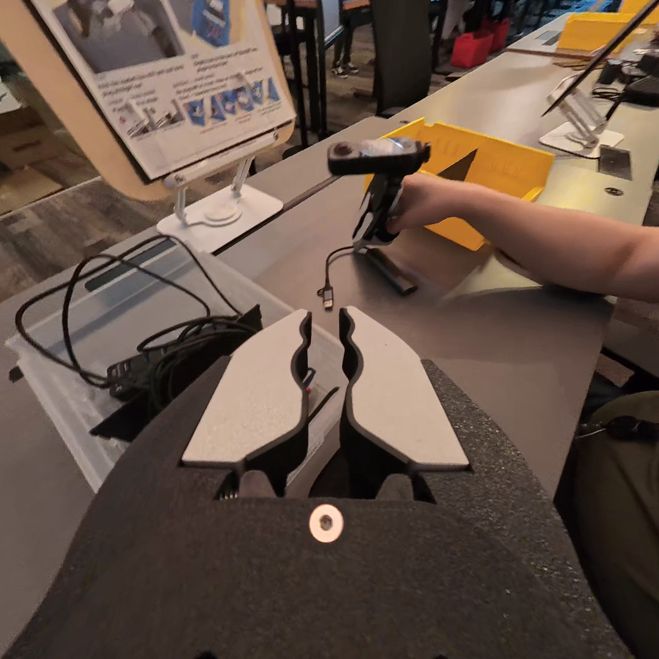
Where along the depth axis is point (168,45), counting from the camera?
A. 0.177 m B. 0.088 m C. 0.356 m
C.

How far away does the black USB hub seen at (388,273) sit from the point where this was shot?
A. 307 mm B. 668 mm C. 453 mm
C.

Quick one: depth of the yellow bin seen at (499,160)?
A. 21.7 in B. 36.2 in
A.

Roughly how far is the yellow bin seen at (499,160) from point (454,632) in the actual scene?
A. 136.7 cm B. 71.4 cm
B.

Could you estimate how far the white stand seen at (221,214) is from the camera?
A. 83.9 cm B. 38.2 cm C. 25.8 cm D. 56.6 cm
D.

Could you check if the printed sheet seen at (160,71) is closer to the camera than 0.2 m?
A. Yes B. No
B.

